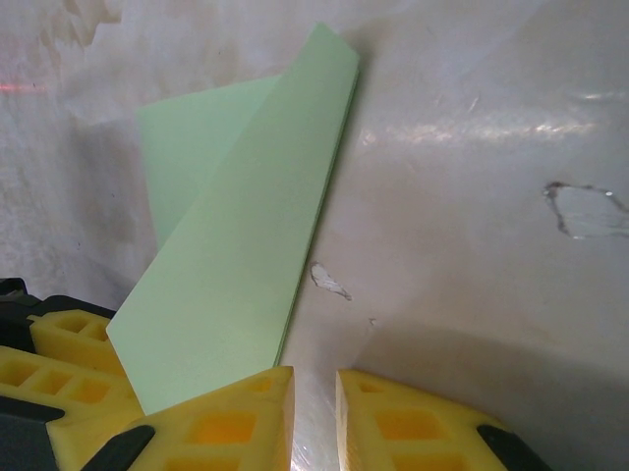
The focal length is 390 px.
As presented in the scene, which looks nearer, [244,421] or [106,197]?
[244,421]

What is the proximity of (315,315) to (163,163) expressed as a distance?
7.1cm

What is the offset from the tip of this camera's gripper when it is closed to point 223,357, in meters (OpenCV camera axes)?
(-0.027, -0.001, 0.018)

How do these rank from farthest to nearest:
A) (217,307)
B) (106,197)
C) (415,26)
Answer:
(106,197) → (217,307) → (415,26)

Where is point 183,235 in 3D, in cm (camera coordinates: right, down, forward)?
(-3.5, -0.1, 10.4)

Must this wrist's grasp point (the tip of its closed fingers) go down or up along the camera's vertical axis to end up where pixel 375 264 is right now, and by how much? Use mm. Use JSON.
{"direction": "up", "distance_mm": 30}

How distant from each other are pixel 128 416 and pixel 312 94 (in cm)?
11.5

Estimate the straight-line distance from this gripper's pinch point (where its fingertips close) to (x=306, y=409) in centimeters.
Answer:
1.7

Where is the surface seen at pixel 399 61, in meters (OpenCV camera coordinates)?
(0.014, -0.029, 0.063)

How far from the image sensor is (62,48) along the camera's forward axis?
0.513 ft

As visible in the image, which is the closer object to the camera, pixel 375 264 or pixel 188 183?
pixel 375 264

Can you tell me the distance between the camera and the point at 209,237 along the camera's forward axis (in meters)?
0.100

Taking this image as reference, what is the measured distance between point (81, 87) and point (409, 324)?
15.8 centimetres

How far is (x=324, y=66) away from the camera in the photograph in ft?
0.233

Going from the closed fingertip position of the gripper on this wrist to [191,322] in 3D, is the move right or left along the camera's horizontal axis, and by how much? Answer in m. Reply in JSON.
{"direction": "left", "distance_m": 0.037}

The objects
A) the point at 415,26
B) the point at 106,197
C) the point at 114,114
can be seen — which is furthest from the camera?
the point at 106,197

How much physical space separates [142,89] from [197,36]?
35mm

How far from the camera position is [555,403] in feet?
0.198

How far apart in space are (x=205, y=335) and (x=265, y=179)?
0.053 meters

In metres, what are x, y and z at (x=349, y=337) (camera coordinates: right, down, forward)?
(0.008, 0.022, 0.087)

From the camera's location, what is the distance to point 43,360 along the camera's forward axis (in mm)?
130

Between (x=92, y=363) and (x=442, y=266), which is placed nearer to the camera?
(x=442, y=266)

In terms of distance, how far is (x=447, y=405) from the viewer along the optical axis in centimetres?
7.0

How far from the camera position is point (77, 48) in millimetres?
147

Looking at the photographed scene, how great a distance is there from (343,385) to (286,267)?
29 mm

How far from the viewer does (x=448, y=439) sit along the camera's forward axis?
60mm

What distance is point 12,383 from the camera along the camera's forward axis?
122 mm
